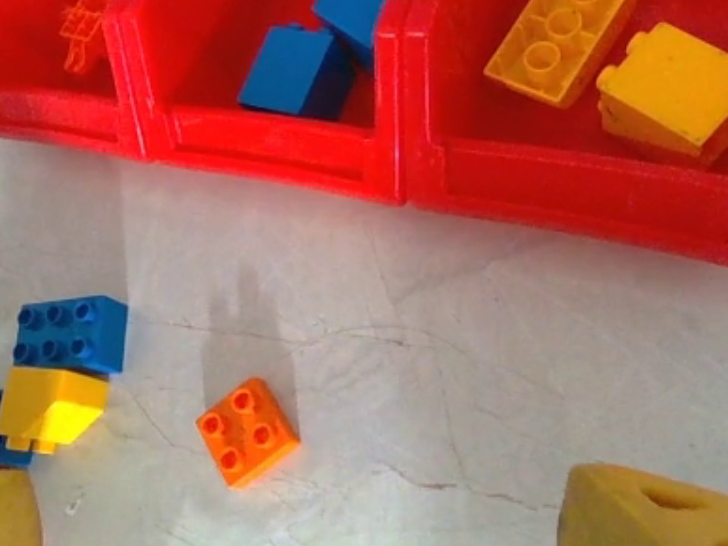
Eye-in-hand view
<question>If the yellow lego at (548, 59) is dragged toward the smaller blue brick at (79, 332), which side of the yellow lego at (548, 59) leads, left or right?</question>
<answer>Left.</answer>
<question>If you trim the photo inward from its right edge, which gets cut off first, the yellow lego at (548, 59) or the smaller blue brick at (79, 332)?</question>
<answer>The yellow lego.</answer>
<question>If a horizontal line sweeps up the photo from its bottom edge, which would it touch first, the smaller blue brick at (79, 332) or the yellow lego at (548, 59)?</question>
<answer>The smaller blue brick.</answer>
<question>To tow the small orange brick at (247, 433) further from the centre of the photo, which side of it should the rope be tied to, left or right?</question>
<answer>Left.</answer>
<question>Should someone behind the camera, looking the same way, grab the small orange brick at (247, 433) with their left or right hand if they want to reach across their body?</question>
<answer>Right.</answer>
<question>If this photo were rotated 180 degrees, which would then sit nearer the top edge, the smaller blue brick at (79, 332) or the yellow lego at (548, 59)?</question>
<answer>The smaller blue brick.</answer>
